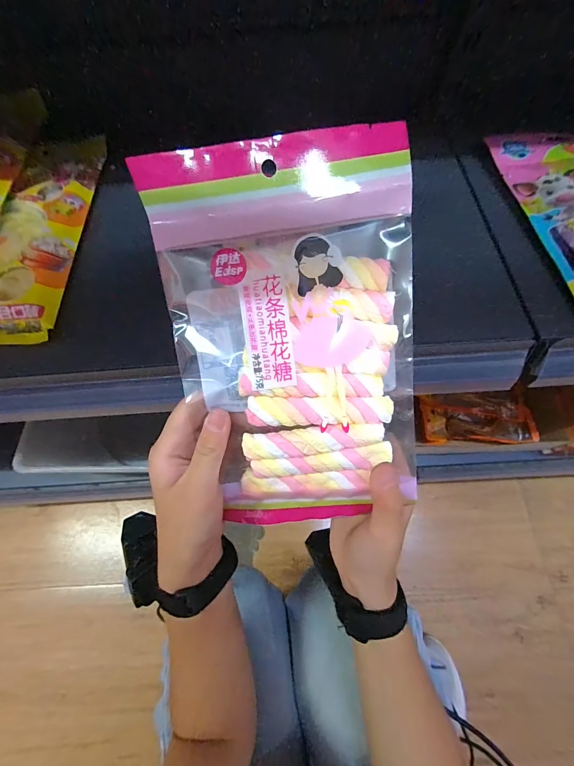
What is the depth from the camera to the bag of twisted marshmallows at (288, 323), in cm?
19.0
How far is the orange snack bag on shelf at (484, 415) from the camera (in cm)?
58.5
